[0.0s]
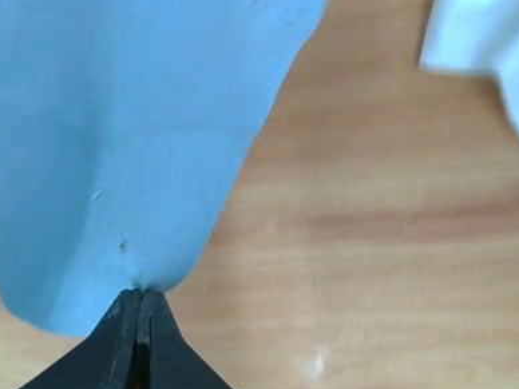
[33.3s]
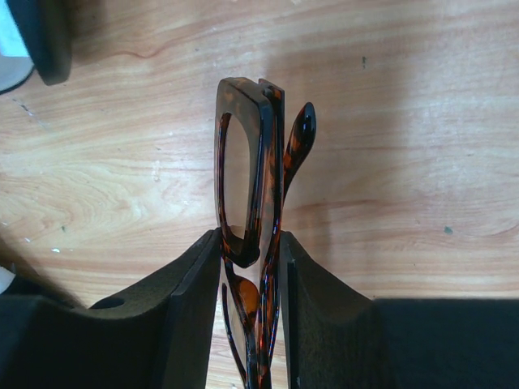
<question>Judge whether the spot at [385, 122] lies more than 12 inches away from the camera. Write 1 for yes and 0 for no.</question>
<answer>0</answer>
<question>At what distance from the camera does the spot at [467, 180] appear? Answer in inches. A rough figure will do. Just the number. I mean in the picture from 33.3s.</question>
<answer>6</answer>
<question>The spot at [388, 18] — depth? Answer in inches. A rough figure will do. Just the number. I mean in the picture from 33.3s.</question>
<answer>5</answer>
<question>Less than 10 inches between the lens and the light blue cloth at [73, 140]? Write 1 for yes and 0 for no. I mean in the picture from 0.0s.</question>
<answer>1</answer>
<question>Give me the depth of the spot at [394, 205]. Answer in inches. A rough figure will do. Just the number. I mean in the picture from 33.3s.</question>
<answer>6</answer>
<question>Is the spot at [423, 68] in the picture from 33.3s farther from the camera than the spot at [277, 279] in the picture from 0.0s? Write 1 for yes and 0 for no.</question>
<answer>0</answer>
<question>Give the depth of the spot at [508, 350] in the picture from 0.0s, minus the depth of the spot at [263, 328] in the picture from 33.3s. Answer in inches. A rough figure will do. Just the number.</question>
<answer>7</answer>
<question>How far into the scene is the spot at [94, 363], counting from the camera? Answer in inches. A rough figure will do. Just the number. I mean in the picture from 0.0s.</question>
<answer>3</answer>
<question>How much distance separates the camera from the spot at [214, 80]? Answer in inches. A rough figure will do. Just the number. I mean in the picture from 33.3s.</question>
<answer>6</answer>
